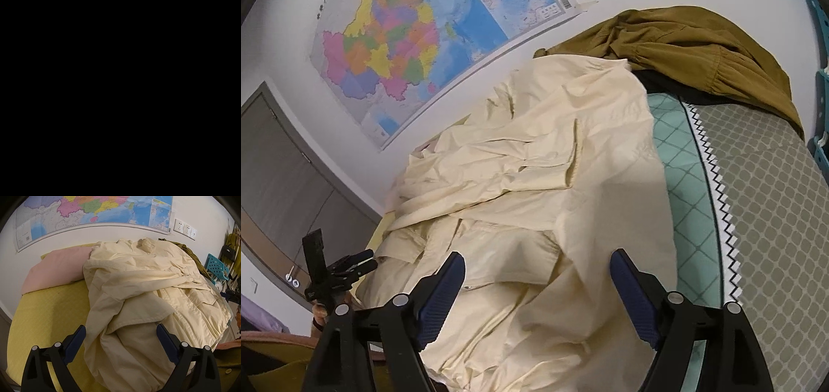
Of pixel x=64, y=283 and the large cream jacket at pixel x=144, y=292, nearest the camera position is the large cream jacket at pixel x=144, y=292.
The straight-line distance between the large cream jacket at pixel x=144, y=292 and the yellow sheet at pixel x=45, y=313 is twenty-four centimetres.
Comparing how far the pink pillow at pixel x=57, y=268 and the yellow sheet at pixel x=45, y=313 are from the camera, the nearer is the yellow sheet.
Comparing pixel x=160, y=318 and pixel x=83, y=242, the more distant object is pixel x=83, y=242.
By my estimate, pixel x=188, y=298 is twenty centimetres from the camera.
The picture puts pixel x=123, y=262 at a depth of twenty-four centimetres.
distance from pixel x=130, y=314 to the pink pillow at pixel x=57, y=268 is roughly twenty-five centimetres
